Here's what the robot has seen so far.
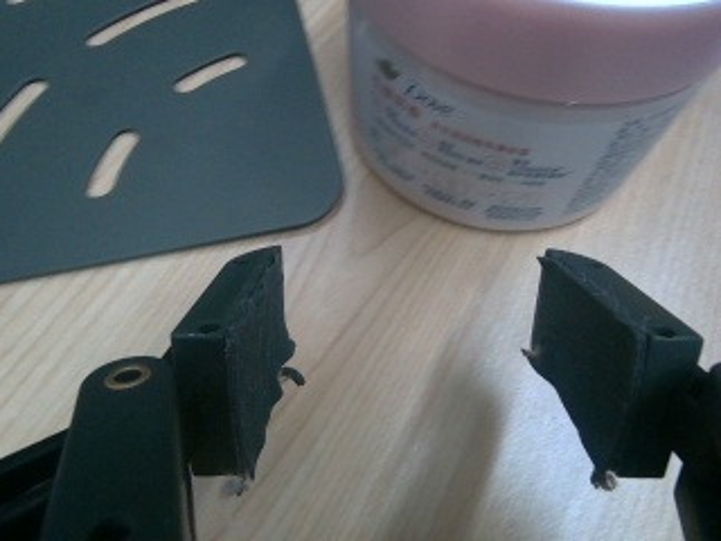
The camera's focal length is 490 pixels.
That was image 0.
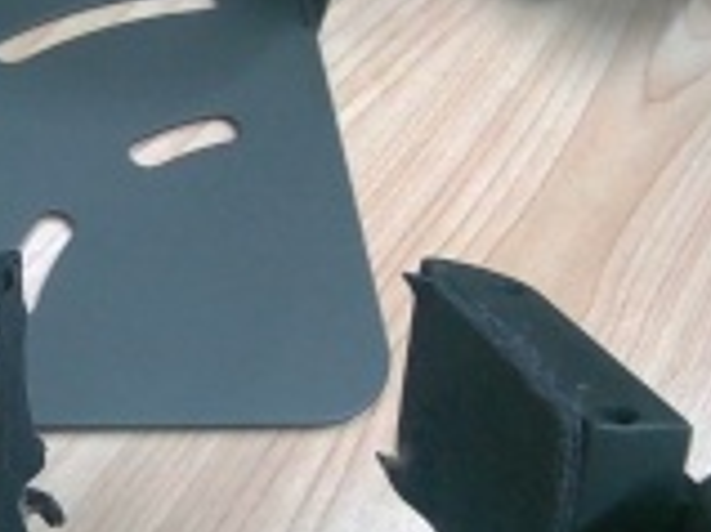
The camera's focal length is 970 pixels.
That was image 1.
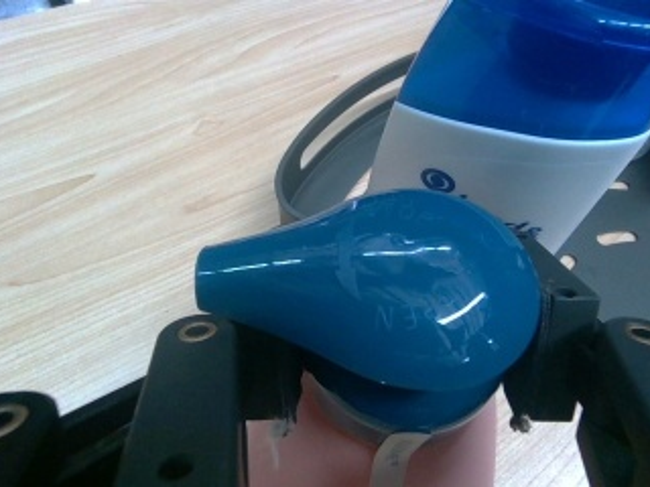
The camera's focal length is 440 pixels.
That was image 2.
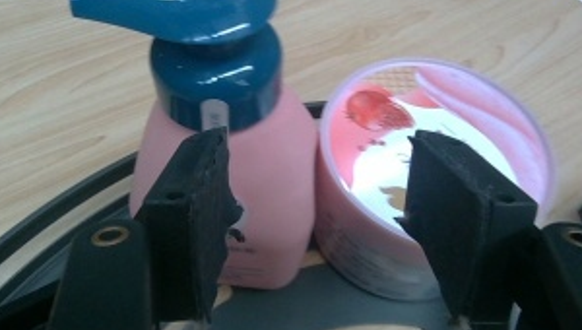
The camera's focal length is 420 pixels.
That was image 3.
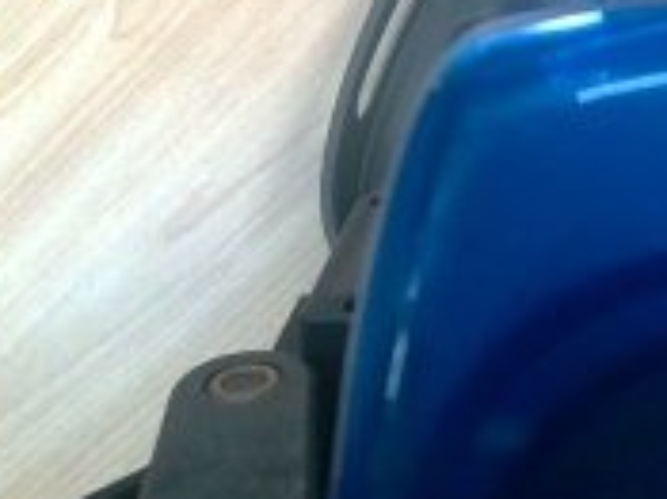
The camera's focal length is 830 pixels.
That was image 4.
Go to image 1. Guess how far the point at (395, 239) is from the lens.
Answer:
0.210 m
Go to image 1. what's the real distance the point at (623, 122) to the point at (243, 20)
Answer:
0.093 m
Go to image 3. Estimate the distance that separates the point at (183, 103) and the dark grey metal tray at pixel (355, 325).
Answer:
0.143 m
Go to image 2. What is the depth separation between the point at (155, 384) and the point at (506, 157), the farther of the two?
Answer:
0.027 m
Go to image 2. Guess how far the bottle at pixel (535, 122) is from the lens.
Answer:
0.082 m
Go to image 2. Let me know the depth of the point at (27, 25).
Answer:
0.355 m
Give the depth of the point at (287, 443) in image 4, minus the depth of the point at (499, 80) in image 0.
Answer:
-0.025 m
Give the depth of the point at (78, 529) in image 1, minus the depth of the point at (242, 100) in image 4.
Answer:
-0.099 m
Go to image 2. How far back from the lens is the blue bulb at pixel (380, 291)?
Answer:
0.072 m
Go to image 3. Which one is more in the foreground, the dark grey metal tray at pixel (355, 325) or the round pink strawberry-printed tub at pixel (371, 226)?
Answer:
the round pink strawberry-printed tub
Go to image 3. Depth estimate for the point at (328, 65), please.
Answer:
0.298 m
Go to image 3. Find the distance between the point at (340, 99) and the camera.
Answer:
0.185 m
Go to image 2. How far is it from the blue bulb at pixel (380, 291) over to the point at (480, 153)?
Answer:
0.042 m
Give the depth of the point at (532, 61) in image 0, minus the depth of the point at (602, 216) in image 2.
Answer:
-0.161 m
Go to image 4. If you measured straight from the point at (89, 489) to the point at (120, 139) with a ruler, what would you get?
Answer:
0.100 m
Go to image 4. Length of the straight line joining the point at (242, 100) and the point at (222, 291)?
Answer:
0.056 m
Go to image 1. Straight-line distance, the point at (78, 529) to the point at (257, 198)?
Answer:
0.079 m
